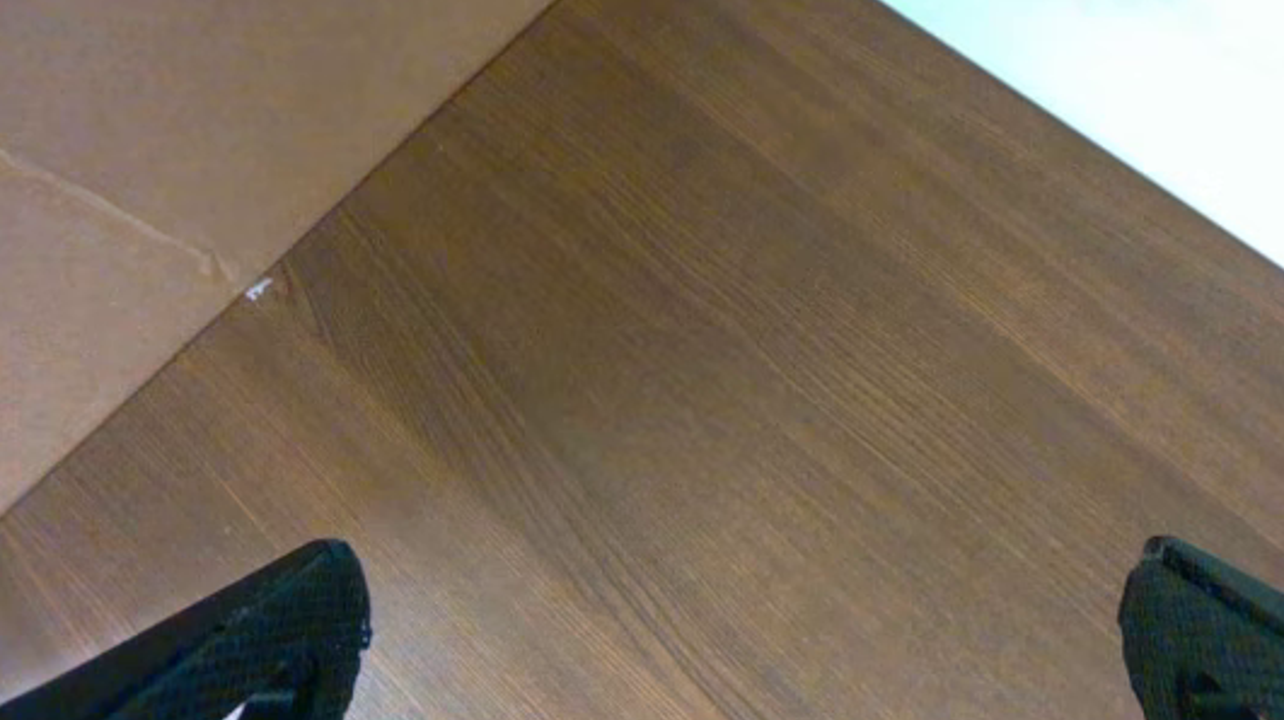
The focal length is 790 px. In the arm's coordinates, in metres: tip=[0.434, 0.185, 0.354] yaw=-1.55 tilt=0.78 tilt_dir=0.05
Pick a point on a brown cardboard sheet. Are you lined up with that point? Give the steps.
Brown cardboard sheet: pixel (243, 10)
Going straight down, the gripper lands at: (772, 568)
Offset right in the image: about -0.268 m
Offset up in the image: about 0.262 m
Image right, in the arm's axes = (cos(yaw), sin(yaw)) = (cos(-1.55), sin(-1.55)) = (0.021, -1.000)
Image up, in the arm's axes = (-sin(yaw), cos(yaw)) = (1.000, 0.021)
Move = offset right * image right + offset up * image up = -0.268 * (0.021, -1.000) + 0.262 * (1.000, 0.021) = (0.256, 0.274) m
Target = tip + move = (0.434, 0.185) + (0.256, 0.274) = (0.690, 0.459) m
Length of the move = sqrt(0.256^2 + 0.274^2) = 0.375 m
Lined up (within 0.02 m)? 0.375 >= 0.02, so no
